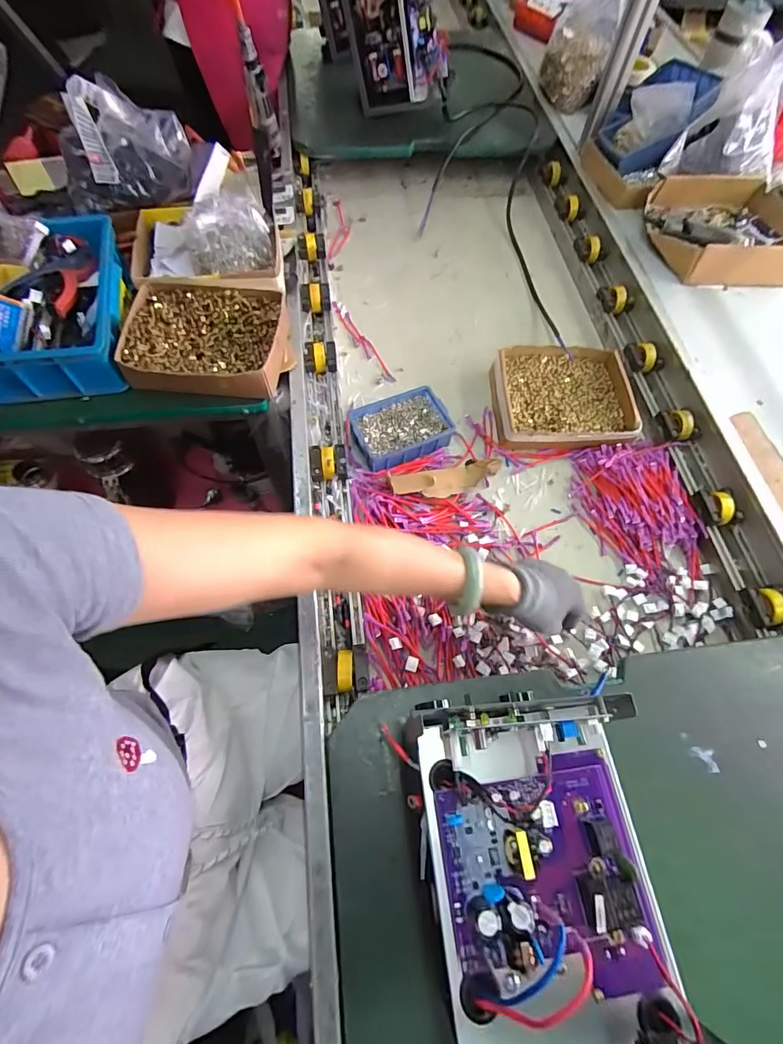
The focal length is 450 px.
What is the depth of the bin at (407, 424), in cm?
72.2
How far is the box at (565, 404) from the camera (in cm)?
77.0
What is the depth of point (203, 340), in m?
0.648
